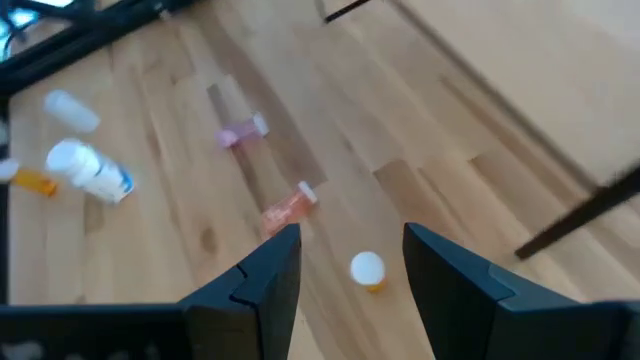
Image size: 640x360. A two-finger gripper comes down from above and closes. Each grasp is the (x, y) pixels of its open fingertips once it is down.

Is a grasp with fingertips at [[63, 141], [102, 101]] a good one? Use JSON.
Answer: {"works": false, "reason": "misses"}

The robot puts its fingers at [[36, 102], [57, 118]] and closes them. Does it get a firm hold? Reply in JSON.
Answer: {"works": false, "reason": "finger_hits_object"}

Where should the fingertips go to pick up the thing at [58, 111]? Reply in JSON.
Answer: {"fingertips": [[59, 126], [86, 99]]}

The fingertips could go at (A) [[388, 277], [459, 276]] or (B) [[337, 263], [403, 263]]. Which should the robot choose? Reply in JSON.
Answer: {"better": "B", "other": "finger_hits_object"}

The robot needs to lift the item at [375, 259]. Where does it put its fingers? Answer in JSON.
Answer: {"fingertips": [[346, 285], [394, 263]]}

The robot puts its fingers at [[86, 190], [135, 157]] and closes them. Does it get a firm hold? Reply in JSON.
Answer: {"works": false, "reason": "slips"}

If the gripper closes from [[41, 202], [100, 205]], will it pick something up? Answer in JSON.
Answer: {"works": false, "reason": "misses"}

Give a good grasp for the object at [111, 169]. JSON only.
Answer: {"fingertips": [[68, 191], [104, 147]]}

